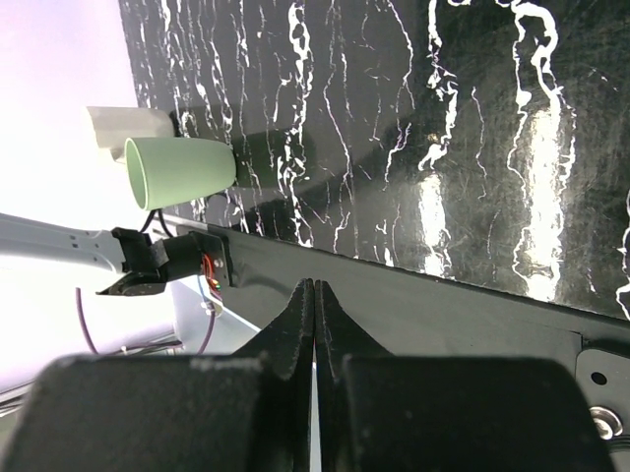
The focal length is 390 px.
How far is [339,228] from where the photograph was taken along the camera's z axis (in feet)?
1.053

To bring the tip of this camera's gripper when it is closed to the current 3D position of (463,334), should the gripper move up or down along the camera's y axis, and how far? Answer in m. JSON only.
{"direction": "down", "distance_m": 0.040}

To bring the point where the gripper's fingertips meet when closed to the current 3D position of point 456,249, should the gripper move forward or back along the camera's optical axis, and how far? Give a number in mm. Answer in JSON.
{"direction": "forward", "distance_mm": 85}

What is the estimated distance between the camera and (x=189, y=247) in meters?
0.558

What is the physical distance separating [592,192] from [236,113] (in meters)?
0.347

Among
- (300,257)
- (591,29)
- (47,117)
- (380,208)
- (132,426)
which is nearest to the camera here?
(132,426)

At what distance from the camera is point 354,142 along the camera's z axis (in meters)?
0.284

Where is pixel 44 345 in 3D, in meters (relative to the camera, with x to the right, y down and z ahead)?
(-0.532, 0.205, 0.739)

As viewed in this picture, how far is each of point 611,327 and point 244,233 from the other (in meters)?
0.371

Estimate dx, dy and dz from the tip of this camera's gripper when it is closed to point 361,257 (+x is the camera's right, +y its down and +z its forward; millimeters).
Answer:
(36, -6, 157)

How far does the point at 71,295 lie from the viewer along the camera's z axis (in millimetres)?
755

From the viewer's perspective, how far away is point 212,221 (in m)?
0.545

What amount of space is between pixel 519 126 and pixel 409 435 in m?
0.198

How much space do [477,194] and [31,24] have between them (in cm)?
82.2

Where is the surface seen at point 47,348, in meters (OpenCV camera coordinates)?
(-0.529, 0.212, 0.743)

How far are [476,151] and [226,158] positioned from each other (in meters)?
0.301

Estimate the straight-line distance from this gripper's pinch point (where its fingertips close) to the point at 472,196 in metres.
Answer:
0.121

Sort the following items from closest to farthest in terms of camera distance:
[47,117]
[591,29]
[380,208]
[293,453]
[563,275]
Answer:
[293,453] < [591,29] < [563,275] < [380,208] < [47,117]

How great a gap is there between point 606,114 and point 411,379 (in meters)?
0.183

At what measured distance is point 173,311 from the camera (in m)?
0.834

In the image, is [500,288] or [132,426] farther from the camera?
[500,288]

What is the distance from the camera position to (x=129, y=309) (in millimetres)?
828

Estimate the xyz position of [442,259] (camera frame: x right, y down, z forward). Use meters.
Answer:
(0.078, 0.012, 0.244)

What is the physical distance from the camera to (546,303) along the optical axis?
7.77 inches

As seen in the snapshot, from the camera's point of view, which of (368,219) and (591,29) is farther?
(368,219)

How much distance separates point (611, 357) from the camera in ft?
0.555

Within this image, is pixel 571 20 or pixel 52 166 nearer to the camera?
pixel 571 20
